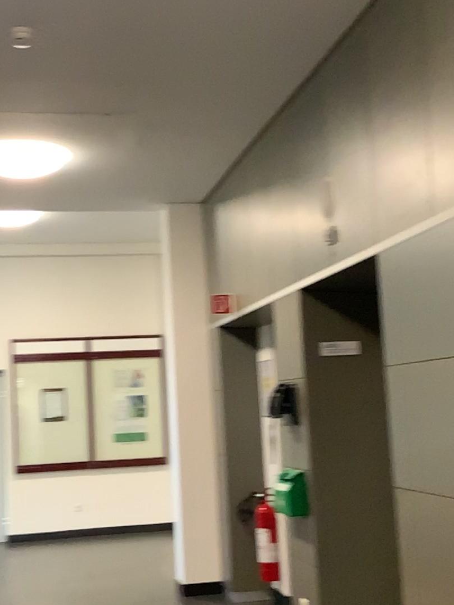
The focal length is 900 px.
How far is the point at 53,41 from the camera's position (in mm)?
3953

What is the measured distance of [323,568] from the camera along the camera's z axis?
477cm

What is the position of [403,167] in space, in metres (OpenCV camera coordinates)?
(0.69, -0.52, 3.54)

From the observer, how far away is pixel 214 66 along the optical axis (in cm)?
437

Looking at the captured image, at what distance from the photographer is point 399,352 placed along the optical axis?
3651mm

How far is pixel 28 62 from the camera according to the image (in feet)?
13.7

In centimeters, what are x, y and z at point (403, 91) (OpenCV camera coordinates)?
(68, -81, 351)

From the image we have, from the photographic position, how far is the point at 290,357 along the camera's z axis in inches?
193

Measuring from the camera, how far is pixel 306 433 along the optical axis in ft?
16.0

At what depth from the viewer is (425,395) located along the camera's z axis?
11.2 feet

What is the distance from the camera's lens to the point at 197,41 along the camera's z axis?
4065 mm
